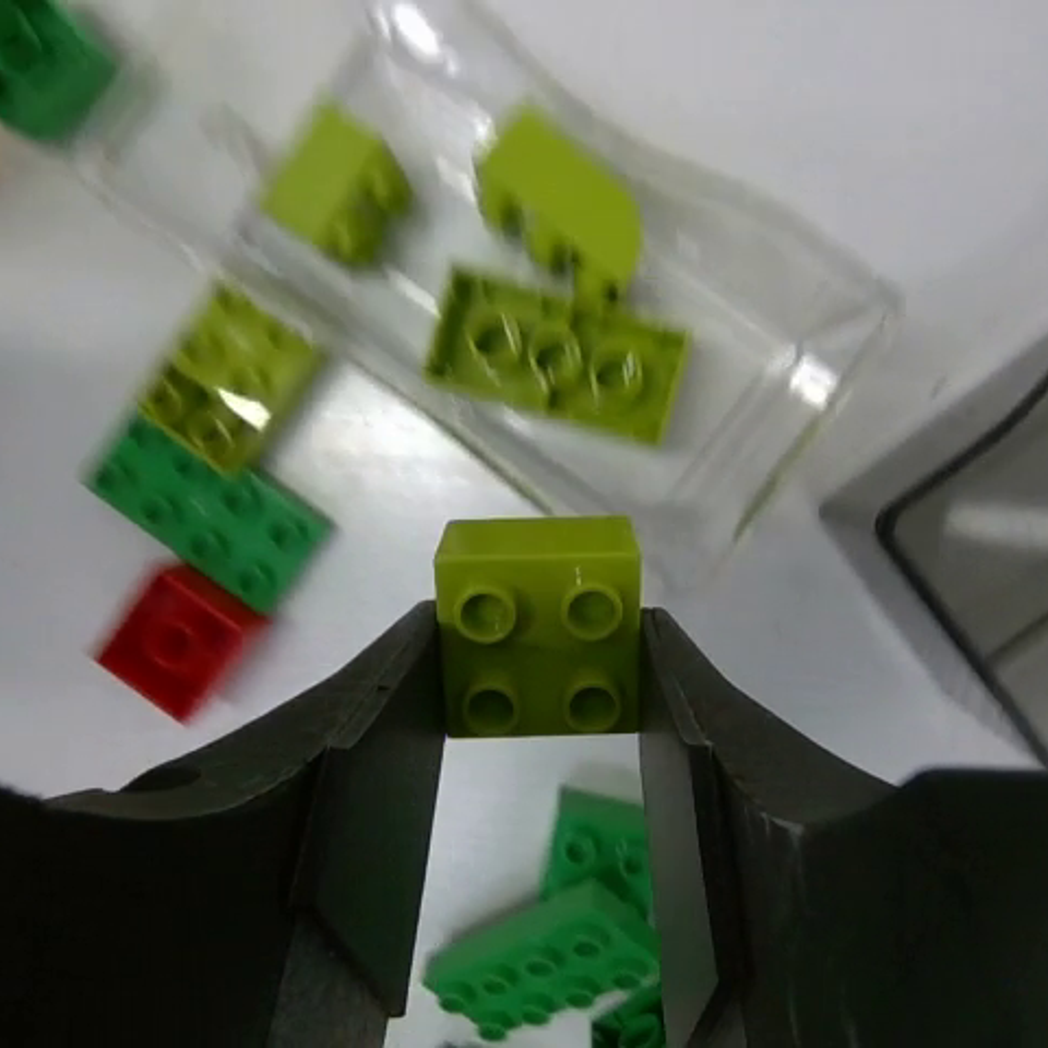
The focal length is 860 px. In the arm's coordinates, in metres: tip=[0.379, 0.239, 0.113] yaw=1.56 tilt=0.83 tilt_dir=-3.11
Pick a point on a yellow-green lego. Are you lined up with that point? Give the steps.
Yellow-green lego: at (536, 594)
Where the gripper would land, going straight down: (542, 627)
Error right in the image ≈ 0.000 m
Error up in the image ≈ 0.008 m
Image right, in the arm's axes = (cos(yaw), sin(yaw)) = (cos(1.56), sin(1.56)) = (0.011, 1.000)
Image up, in the arm's axes = (-sin(yaw), cos(yaw)) = (-1.000, 0.011)
Move = error right × image right + error up × image up = 0.000 × (0.011, 1.000) + 0.008 × (-1.000, 0.011) = (-0.008, 0.000) m
Target = tip + move = (0.379, 0.239) + (-0.008, 0.000) = (0.371, 0.239) m
Length of the move = √((-0.008)² + 0.000²) = 0.008 m
Lined up (within 0.02 m)? 0.008 < 0.02, so yes
